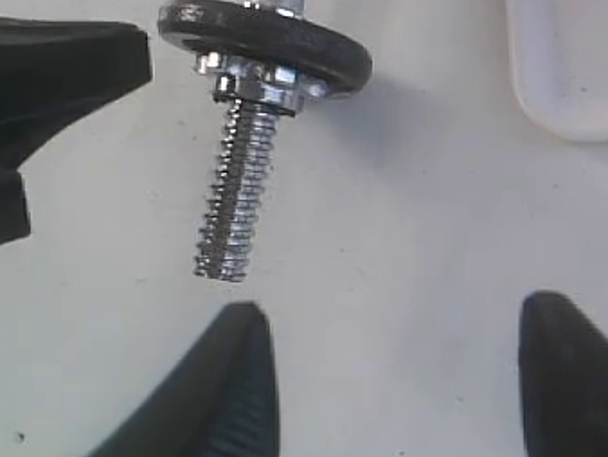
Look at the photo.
Camera distance of the surface at (369,144)? No need to be exact. 16 in
Which one is farther, camera-wise: the surface at (524,125) or the surface at (58,306)? the surface at (58,306)
Which of the two, the surface at (500,353) or the surface at (69,193), is further from the camera? the surface at (69,193)
Given 10 in, is the surface at (430,15) nearer the camera than that? Answer yes or no. no
how far is it the surface at (430,15) to the surface at (69,193)
No need to be exact. 8 in
